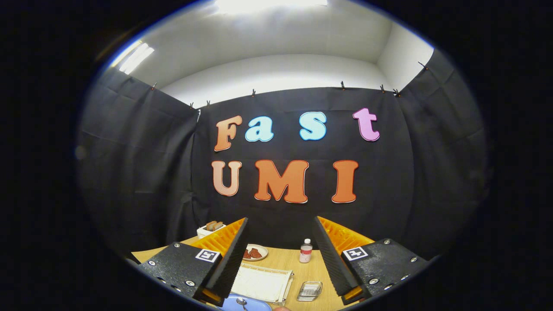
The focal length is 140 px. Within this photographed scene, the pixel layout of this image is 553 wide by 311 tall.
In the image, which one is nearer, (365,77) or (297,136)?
(297,136)

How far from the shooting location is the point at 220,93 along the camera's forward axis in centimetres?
139.6

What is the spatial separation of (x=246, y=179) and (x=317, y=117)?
67.7cm

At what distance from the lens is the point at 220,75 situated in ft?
5.07

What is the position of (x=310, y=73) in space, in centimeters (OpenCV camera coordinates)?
(34.6, -114.1, 129.3)

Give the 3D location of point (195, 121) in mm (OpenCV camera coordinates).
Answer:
(-857, -459, 1189)

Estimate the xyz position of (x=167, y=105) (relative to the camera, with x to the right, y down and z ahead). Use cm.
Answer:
(-103.5, -58.0, 87.7)

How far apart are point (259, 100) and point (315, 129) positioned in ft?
1.83

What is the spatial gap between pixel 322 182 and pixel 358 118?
560 millimetres

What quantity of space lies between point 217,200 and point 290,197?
0.57 m

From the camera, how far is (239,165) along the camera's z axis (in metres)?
0.96

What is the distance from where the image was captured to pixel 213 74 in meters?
1.60

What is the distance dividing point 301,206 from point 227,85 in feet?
5.62

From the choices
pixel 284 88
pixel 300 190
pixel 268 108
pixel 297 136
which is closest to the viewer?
pixel 300 190

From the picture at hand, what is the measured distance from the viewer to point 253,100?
1.08 metres

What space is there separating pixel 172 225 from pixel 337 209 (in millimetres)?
1237

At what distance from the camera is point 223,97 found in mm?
1343

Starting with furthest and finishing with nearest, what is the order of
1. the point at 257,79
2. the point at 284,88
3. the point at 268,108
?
the point at 257,79
the point at 284,88
the point at 268,108

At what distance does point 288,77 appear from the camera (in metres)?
1.31

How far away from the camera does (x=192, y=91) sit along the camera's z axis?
158.8cm

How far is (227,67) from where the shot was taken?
1585mm

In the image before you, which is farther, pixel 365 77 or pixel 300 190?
pixel 365 77

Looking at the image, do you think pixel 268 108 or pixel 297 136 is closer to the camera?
pixel 297 136
